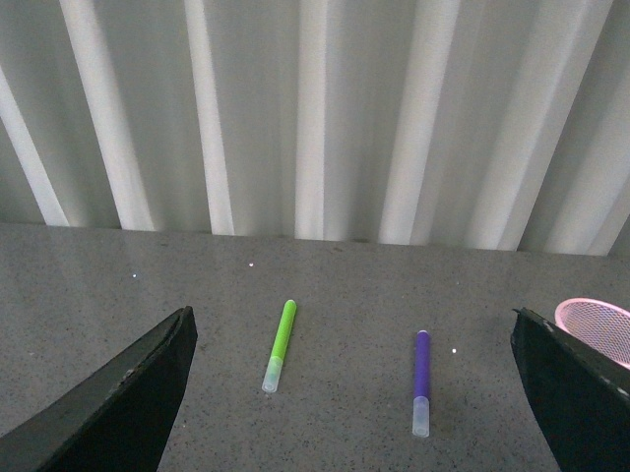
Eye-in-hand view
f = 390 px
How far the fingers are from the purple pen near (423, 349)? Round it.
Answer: Roughly 39 centimeters
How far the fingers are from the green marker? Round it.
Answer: Roughly 35 centimeters
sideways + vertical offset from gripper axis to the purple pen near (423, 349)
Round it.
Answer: 12 centimeters right, 27 centimeters down
